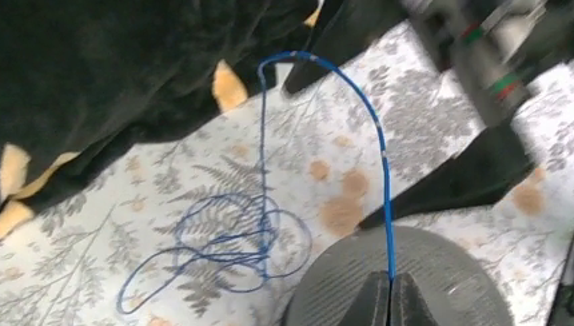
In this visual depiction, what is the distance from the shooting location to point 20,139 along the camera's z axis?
0.436m

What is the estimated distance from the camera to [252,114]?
610 mm

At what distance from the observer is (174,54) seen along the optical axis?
0.531 metres

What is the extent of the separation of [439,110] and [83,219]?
386 millimetres

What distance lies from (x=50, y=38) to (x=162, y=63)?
0.340ft

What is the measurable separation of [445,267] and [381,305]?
0.396 metres

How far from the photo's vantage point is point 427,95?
66.2 centimetres

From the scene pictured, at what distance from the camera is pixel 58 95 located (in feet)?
1.473

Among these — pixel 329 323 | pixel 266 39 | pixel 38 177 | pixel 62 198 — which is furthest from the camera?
pixel 266 39

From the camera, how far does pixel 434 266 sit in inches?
19.05

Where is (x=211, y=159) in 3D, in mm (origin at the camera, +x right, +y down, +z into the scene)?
(-69, -2, 577)

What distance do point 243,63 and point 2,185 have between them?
249 millimetres

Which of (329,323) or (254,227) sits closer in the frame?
(329,323)

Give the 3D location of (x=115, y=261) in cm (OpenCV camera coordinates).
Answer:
(-14.2, 8.4, 51.6)

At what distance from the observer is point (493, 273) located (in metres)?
0.563

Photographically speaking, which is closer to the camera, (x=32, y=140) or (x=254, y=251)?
(x=32, y=140)

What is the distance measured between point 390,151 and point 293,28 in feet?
0.541

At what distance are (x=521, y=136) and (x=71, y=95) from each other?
0.347 m

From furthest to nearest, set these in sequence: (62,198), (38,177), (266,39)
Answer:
(266,39) > (62,198) > (38,177)

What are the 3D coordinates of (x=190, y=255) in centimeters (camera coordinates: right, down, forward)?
(-8.3, 8.3, 52.7)

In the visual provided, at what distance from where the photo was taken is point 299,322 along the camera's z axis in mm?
444

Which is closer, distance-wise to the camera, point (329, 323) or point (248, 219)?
point (329, 323)

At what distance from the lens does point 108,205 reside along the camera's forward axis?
540 millimetres
